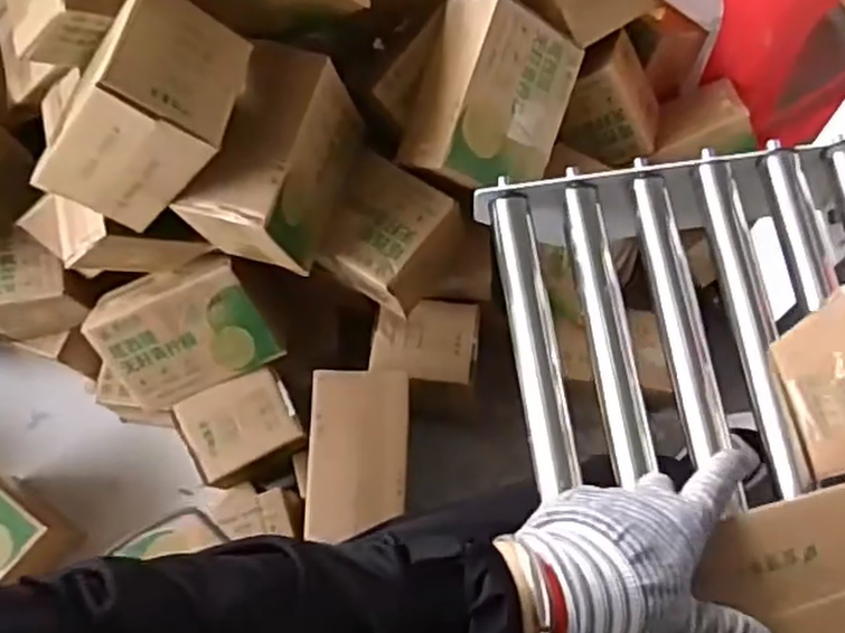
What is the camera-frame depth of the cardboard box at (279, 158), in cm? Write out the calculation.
Edge pixels: (320, 53), (234, 257)
Actual span across the line of sight ≈ 21.7 cm
Span in pixels = √((320 − 234)² + (257 − 53)²) = 221 px
Focal length ≈ 810 px
Distance = focal length × actual span ÷ span in pixels = 810 × 21.7 ÷ 221 = 79.5 cm
